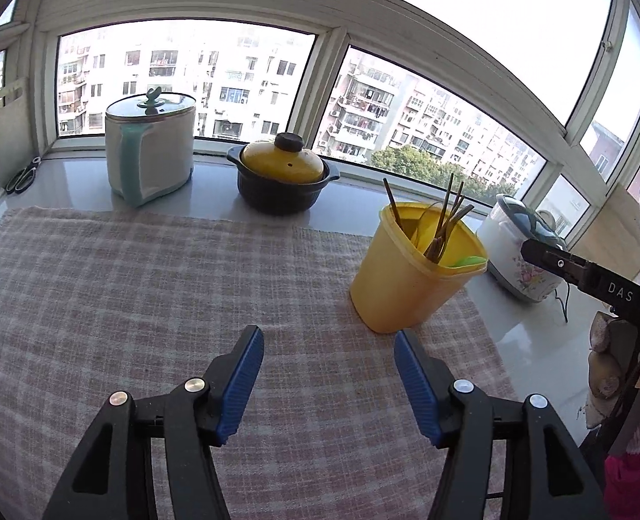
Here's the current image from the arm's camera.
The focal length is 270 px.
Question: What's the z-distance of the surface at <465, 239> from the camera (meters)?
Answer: 0.340 meters

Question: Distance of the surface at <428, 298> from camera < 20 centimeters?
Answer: nope

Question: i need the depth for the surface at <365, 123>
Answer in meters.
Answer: 0.594 meters

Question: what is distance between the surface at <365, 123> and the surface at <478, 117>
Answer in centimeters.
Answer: 34.3 centimeters

